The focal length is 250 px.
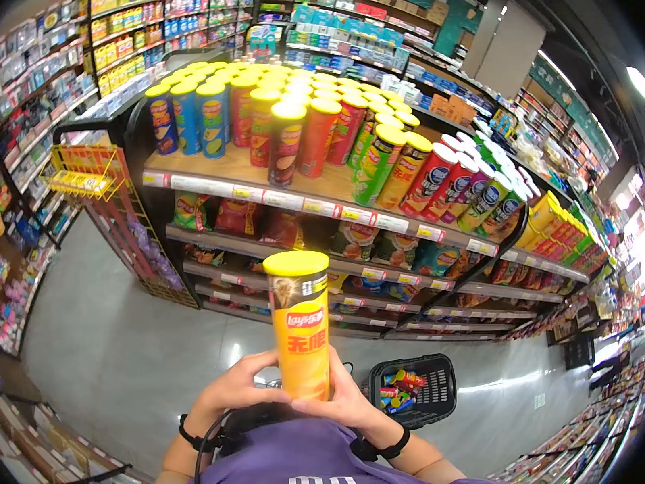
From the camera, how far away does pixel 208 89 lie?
1.492 ft

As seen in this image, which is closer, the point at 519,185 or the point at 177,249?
the point at 519,185

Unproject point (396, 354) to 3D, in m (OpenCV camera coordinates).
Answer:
(0.597, 0.892, 1.773)

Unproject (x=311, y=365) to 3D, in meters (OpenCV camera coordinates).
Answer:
(-0.011, 0.145, 0.266)

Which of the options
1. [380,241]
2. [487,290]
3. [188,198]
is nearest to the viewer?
[188,198]

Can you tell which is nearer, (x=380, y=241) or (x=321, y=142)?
(x=321, y=142)

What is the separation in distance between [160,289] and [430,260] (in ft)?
4.588

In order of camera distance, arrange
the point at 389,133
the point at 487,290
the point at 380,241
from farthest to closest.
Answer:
the point at 487,290
the point at 380,241
the point at 389,133

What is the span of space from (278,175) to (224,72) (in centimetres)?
36.9

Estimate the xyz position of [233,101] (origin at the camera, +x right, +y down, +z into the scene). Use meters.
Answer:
(-0.229, -0.371, 0.546)

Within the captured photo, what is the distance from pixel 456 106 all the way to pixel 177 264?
1.520 metres

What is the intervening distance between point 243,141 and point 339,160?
11.17 inches

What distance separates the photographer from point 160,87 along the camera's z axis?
44.7 cm

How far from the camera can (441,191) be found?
58.4cm

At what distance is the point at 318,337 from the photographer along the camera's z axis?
262mm

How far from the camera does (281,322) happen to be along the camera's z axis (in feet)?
0.831

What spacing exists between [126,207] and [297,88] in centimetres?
65.4

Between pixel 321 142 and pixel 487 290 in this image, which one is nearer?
pixel 321 142

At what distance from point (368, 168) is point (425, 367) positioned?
139.9 centimetres

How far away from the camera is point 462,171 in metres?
0.518

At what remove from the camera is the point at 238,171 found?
60.5 centimetres

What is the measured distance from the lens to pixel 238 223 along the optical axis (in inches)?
30.94

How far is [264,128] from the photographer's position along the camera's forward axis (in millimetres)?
525
